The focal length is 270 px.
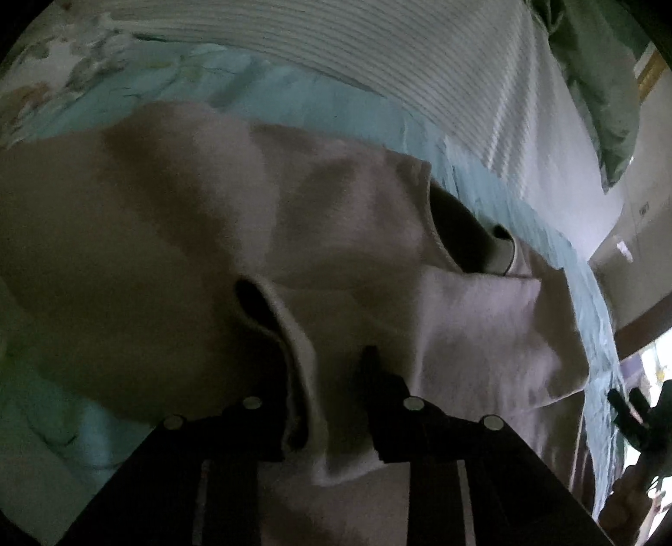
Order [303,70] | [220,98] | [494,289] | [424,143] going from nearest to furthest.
[220,98], [494,289], [303,70], [424,143]

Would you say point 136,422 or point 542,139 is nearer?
point 136,422

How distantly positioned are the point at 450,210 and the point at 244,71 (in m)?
0.24

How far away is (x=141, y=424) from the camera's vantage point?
7.9 centimetres

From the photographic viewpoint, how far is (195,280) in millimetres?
114

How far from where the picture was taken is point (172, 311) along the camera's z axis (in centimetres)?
10.4

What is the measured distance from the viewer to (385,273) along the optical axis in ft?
0.56

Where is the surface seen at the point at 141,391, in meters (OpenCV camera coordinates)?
(-0.085, 0.051, 0.085)

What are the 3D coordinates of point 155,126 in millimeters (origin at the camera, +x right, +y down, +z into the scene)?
(-99, -82, 107)

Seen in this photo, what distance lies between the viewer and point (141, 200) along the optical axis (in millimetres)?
110

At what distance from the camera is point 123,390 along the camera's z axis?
0.08 metres

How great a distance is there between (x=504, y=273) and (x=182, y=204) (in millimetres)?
280

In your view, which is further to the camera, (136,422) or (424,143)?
(424,143)

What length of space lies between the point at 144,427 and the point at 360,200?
18.9cm

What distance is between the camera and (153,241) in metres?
0.11

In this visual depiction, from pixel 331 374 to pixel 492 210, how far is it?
0.34 m

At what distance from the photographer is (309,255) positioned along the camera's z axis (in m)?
0.15

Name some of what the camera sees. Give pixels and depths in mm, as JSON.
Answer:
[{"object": "light-blue floral bedspread", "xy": [331, 110], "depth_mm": 231}, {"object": "pale pink fleece garment", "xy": [210, 218], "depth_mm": 122}]
